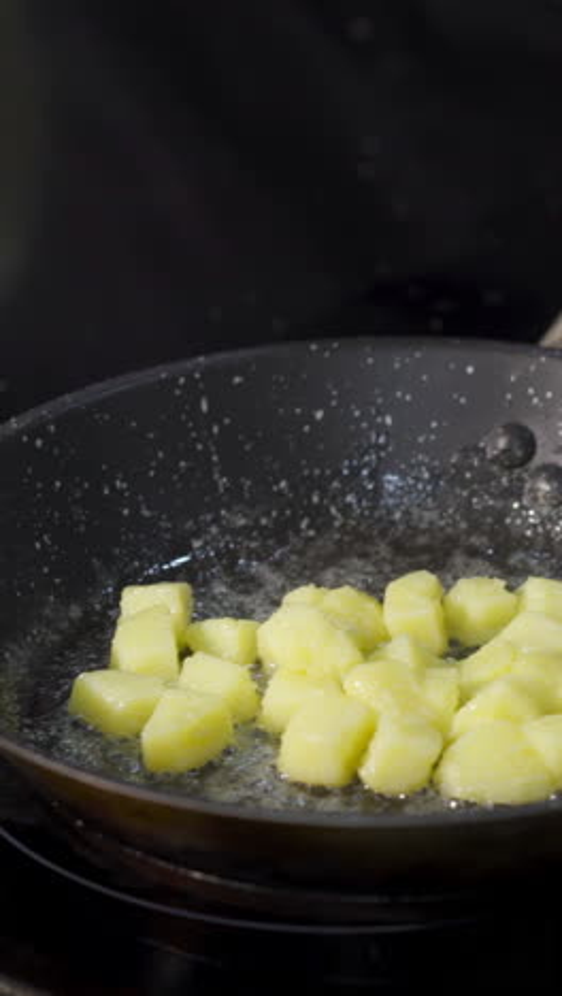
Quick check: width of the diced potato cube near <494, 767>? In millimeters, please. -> Roughly 26mm.
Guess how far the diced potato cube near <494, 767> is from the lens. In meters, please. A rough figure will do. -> Roughly 0.57m.
